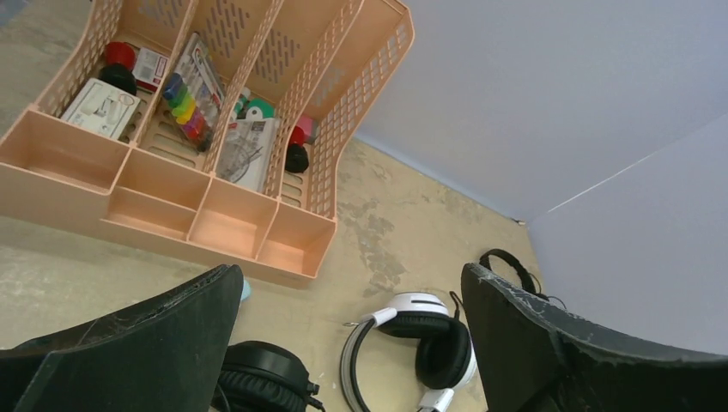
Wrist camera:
> Tell me how far into the scene pixel column 545, row 232 sits, measured from the camera.
1) 27.4 inches 2) 18.6 inches 3) 40.3 inches
3) 40.3 inches
> Give the depth of pixel column 573, row 188 relative to the camera.
1) 18.8 inches 2) 37.9 inches
2) 37.9 inches
> Would you say pixel column 336, row 394 or pixel column 9, row 196 is farther from the camera?
1) pixel column 336, row 394 2) pixel column 9, row 196
1) pixel column 336, row 394
> Estimate the real-world distance between pixel column 549, row 113 and pixel column 407, row 250.
1) 8.5 inches 2) 16.2 inches
2) 16.2 inches
> Camera-to-pixel column 549, row 113 range?
1) 29.7 inches 2) 46.8 inches
1) 29.7 inches
> What's the depth to pixel column 407, row 250?
1) 45.0 inches 2) 27.0 inches
2) 27.0 inches
